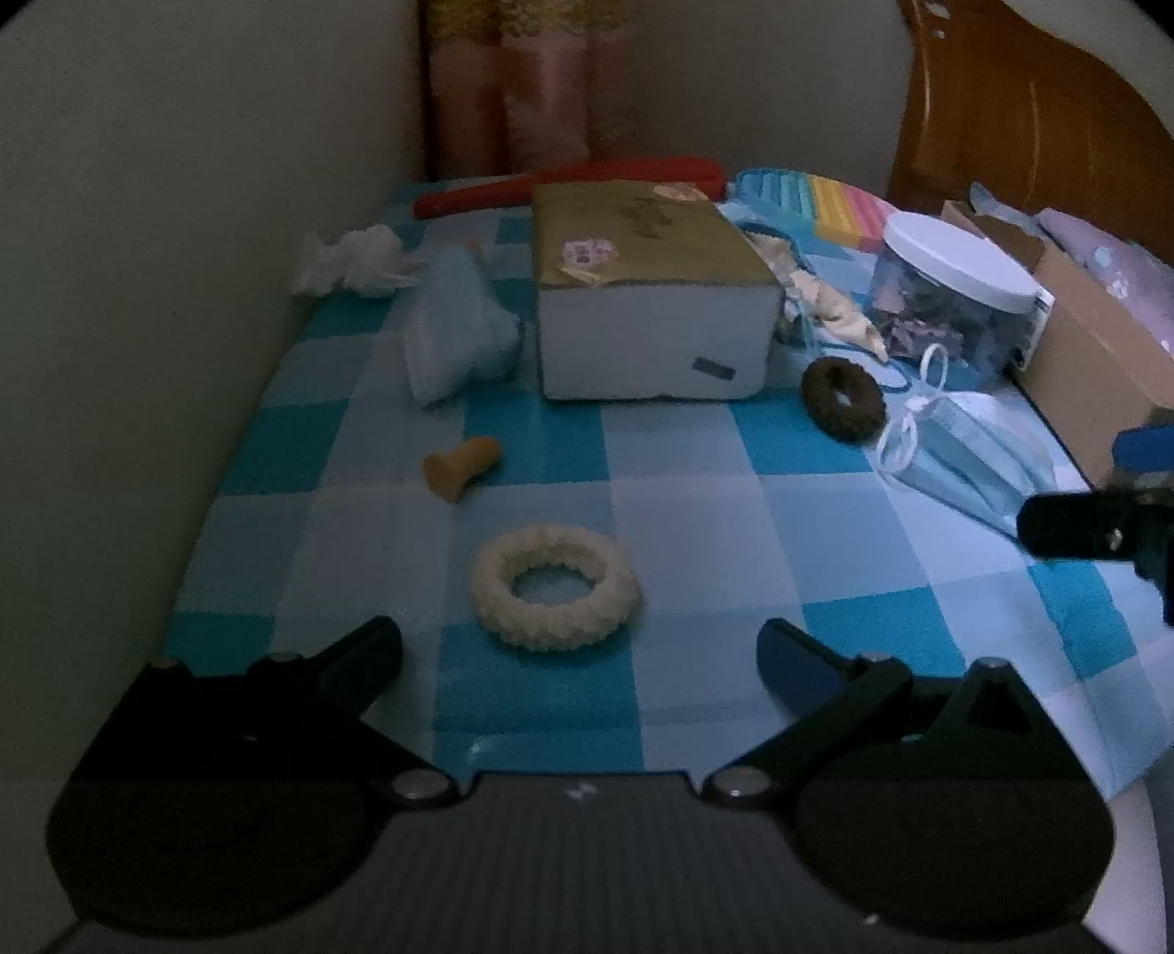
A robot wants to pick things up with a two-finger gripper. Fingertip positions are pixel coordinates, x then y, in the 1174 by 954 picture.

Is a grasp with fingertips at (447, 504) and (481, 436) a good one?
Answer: No

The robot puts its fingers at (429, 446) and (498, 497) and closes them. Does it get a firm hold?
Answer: Yes

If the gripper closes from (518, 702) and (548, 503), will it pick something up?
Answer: Yes

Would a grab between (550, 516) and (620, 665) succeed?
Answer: Yes

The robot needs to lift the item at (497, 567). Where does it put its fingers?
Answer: [[553, 686], [555, 515]]

